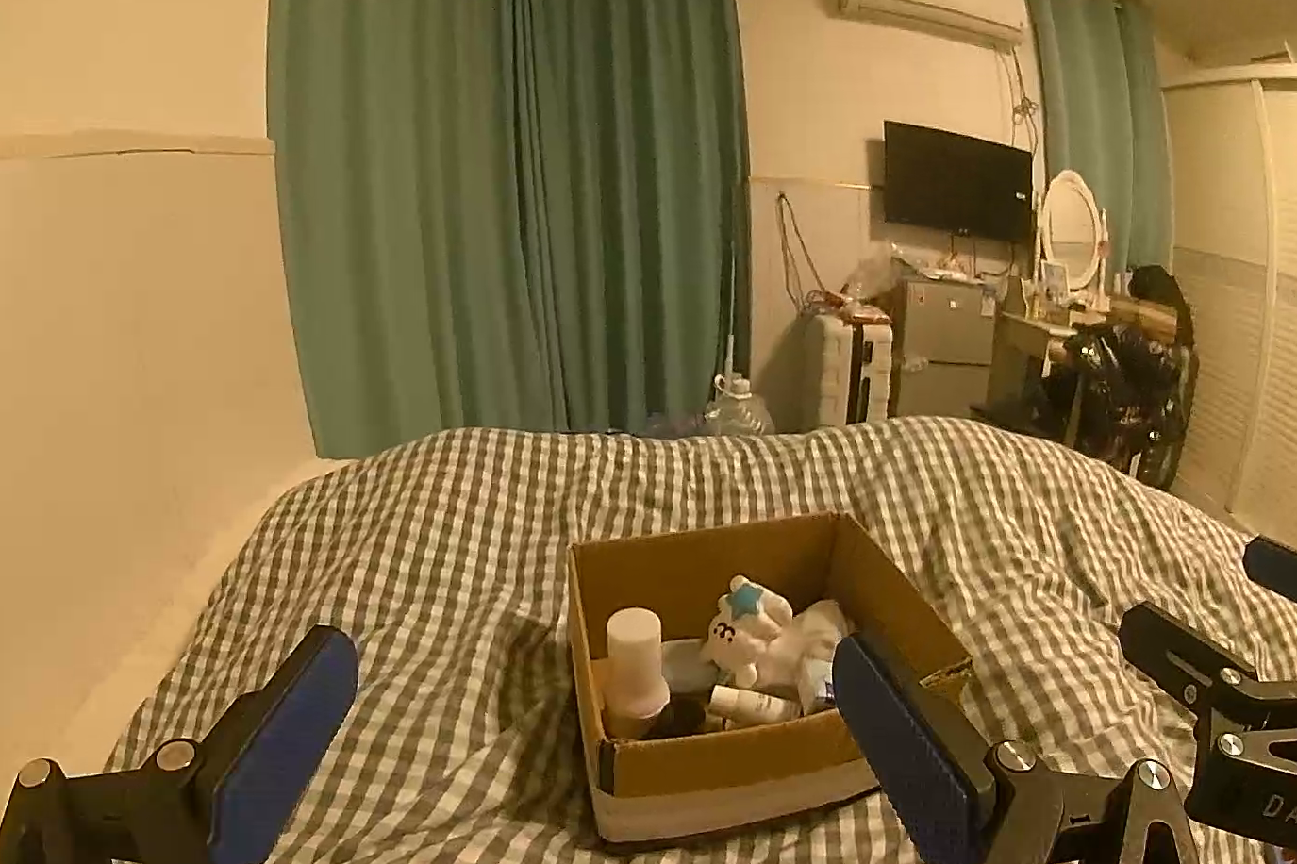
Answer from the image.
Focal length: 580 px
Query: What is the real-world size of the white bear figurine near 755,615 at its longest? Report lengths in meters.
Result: 0.06
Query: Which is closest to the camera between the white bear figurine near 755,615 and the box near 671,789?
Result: box
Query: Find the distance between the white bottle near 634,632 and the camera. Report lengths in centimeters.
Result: 33
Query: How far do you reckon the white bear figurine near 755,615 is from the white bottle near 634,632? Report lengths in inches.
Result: 3
